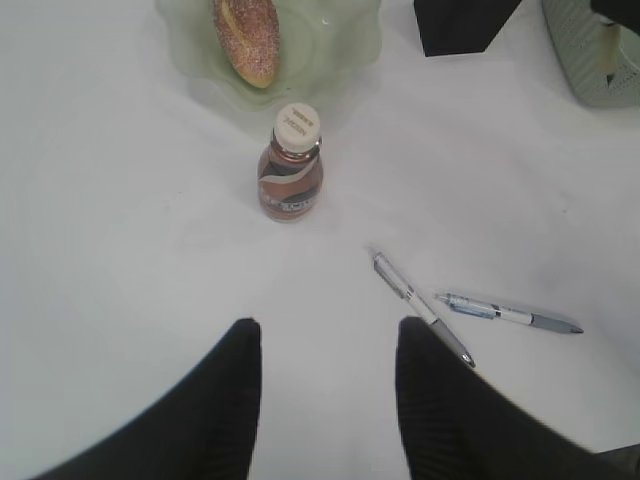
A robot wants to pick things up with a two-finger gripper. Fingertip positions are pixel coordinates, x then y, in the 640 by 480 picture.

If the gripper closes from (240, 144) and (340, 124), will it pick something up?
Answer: Yes

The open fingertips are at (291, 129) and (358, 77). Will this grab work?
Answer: No

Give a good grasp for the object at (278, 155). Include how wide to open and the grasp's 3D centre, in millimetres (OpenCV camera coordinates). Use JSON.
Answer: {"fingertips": [[254, 146], [332, 159]], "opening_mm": 58, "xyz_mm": [-20, -52, 360]}

